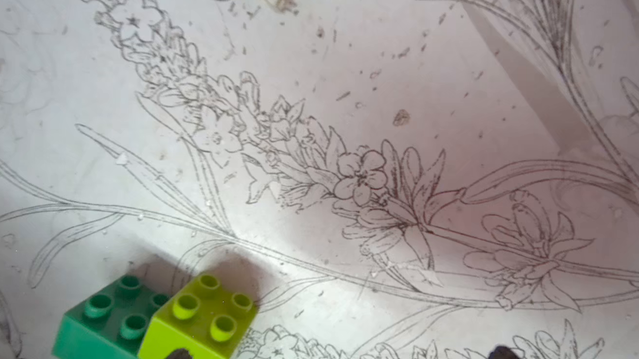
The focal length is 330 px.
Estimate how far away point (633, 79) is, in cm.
11.5
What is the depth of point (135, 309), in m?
0.14
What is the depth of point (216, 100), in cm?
13.4
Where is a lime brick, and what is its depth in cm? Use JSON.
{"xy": [202, 322], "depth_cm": 12.2}
